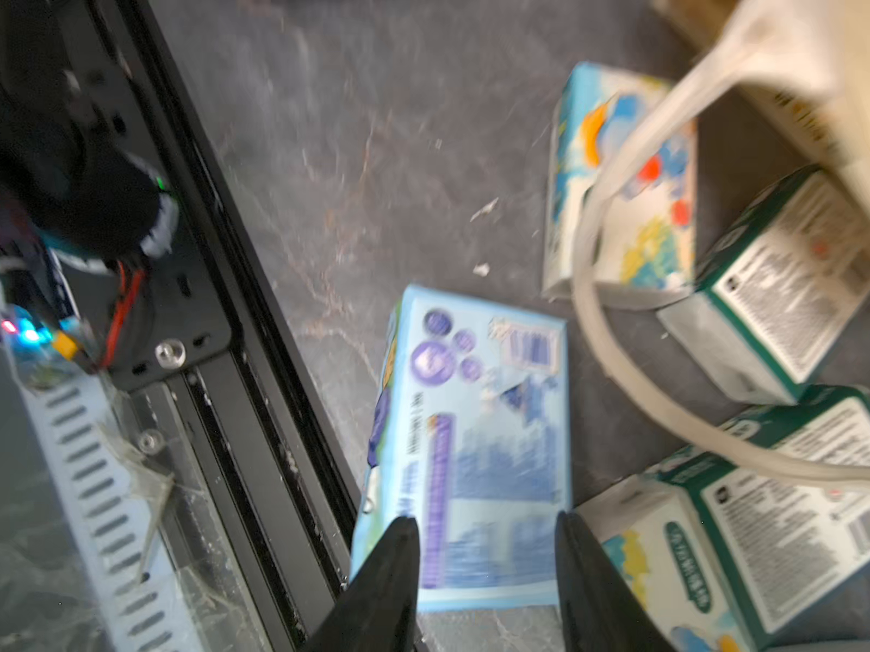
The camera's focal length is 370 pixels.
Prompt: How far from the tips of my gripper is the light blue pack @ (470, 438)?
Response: The light blue pack @ (470, 438) is 9.2 centimeters away.

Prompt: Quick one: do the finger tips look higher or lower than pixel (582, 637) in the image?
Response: The finger tips are higher in the image.

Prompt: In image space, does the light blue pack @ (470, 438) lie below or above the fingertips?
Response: The light blue pack @ (470, 438) appears above the fingertips in the picture.

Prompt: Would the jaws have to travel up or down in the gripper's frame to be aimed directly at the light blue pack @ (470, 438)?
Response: For pointing at the light blue pack @ (470, 438), the required vertical shift in the tool frame is down.

